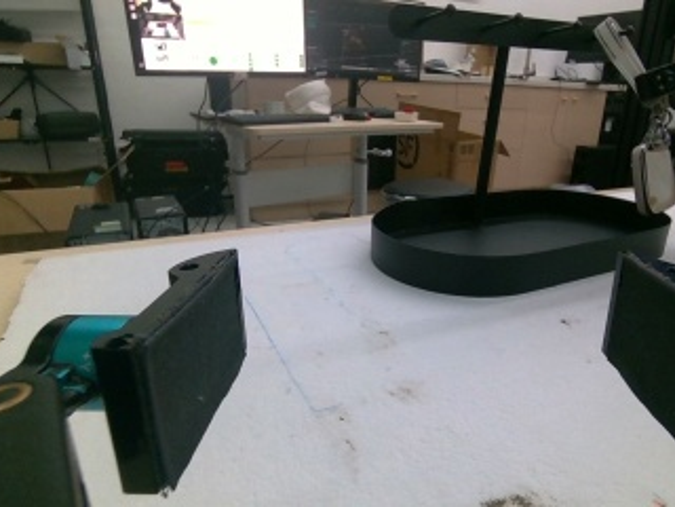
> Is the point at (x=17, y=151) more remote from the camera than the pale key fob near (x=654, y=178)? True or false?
true
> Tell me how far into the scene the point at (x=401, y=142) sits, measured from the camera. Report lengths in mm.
Somewhere near 2490 millimetres.
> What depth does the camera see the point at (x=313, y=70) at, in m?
About 1.661 metres from the camera.
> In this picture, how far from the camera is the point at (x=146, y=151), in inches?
I'd estimate 89.7 inches.
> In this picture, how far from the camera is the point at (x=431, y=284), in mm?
Around 342 millimetres.
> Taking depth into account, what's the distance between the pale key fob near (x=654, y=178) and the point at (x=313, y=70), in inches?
The distance is about 56.6 inches.
